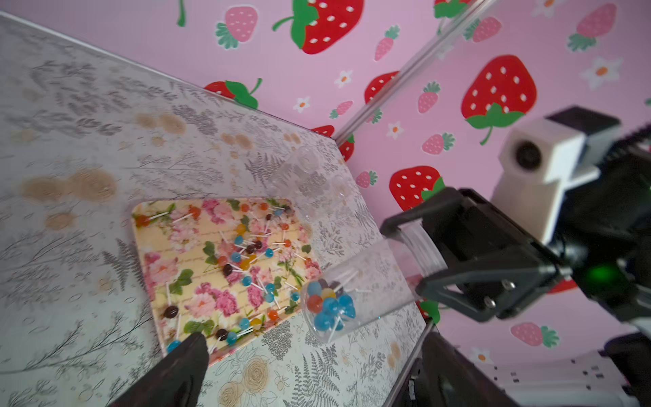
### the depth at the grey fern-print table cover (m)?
Roughly 0.331 metres from the viewpoint.

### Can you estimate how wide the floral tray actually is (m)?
Roughly 0.281 metres.

